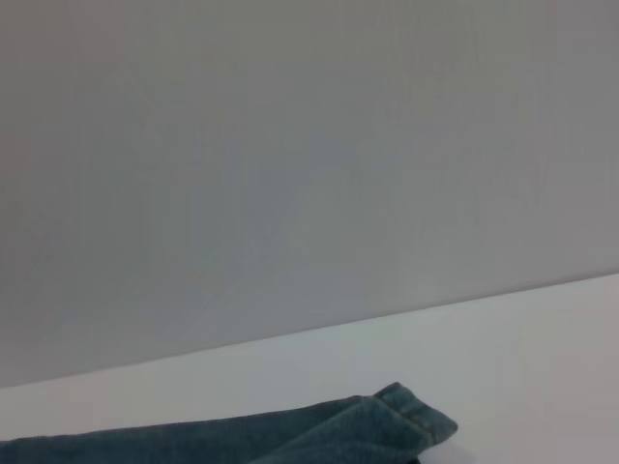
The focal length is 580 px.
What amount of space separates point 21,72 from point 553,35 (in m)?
0.34

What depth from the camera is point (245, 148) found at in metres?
0.40

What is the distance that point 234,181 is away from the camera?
0.41 m

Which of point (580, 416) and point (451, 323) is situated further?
point (451, 323)

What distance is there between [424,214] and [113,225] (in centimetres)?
22.0

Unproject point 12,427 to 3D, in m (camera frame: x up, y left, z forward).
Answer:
(-0.133, 0.208, 0.404)

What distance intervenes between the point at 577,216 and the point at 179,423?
0.30 metres

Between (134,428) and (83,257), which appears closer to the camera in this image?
(134,428)

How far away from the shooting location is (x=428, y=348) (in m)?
0.39

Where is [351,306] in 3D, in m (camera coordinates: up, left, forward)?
(-0.056, -0.027, 0.442)

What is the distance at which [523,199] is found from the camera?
0.41m

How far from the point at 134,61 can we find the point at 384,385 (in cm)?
25.8

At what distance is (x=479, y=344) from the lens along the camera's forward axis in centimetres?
38.1

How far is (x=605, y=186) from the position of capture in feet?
1.33

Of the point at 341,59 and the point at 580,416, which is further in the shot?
the point at 341,59

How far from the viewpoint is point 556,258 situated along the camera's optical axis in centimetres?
42.6

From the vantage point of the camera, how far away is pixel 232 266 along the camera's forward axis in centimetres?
42.9

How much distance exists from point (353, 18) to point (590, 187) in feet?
0.65

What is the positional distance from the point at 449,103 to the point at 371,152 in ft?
0.19

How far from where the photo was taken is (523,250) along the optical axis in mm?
423

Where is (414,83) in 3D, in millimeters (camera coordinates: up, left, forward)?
(97, -63, 380)
